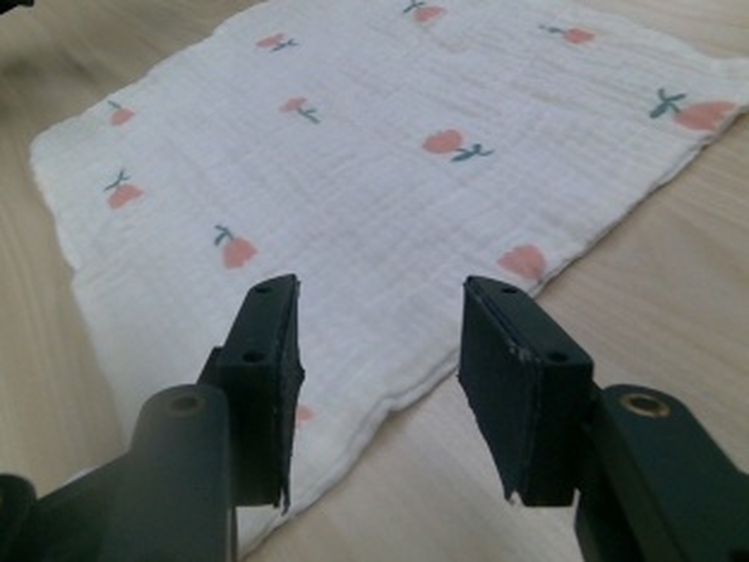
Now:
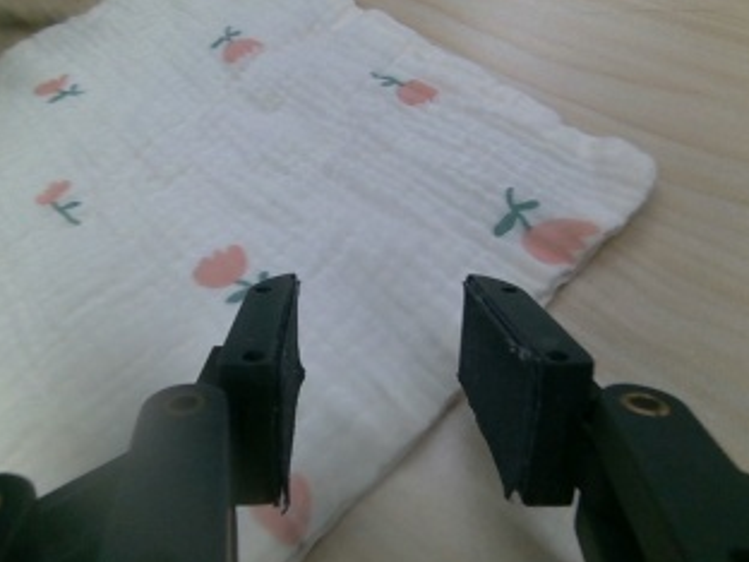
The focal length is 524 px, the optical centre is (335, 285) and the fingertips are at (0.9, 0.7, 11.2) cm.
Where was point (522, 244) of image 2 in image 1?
[673, 120]
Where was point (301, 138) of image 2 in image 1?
[489, 66]
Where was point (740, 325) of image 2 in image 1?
out of view
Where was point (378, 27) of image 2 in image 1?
out of view
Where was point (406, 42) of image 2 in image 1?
[564, 5]
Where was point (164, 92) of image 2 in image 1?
[368, 42]
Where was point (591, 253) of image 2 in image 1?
[727, 125]
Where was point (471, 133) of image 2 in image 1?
[626, 58]
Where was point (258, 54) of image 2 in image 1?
[443, 15]
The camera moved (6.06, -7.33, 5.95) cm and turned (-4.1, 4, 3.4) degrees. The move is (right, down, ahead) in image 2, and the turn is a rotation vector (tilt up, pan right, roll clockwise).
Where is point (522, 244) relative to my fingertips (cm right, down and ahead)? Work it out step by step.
Match in image 1: (673, 120)
Lens distortion: small
With the camera's turn undone = (673, 120) rotated by (4.1, -4, -3.4) degrees = (620, 67)
Disparity in y = 67 − 244 = -177 px
Pixels from centre = 67 − 285 = -218 px
Depth = (focal length × move down − pixels from centre × move ahead) / disparity = (524 × (-7.33) − (-218) × 5.95) / (-177) = (-3840.92 − (-1297.1)) / (-177) = -2543.82 / (-177) = 14.4 cm
Right of the camera = (x − centre x) × depth / focal length = (522 − 335) × 14.4 / 524 = 5.1 cm
Down from the camera = (y − centre y) × depth / focal length = (244 − 285) × 14.4 / 524 = -1.1 cm
From the fingertips = (right, down, depth) − fingertips = (5.1, -1.1, 14.4) − (0.9, 0.7, 11.2) = (4.2, -1.8, 3.2) cm
If I closed now, would that point be between the fingertips? no
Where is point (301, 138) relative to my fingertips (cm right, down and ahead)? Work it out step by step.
Match in image 1: (489, 66)
Lens distortion: small
With the camera's turn undone = (489, 66) rotated by (4.1, -4, -3.4) degrees = (440, 17)
Disparity in x = 440 − 301 = 139 px
Pixels from centre = 440 − 335 = 105 px
Depth = (focal length × move right − pixels from centre × move ahead) / disparity = (524 × 6.06 − 105 × 5.95) / 139 = (3175.44 − 624.75) / 139 = 2550.69 / 139 = 18.4 cm
Right of the camera = (x − centre x) × depth / focal length = (301 − 335) × 18.4 / 524 = -1.2 cm
Down from the camera = (y − centre y) × depth / focal length = (138 − 285) × 18.4 / 524 = -5.2 cm
From the fingertips = (right, down, depth) − fingertips = (-1.2, -5.2, 18.4) − (0.9, 0.7, 11.2) = (-2.1, -5.9, 7.2) cm
If I closed now, would that point be between the fingertips? no
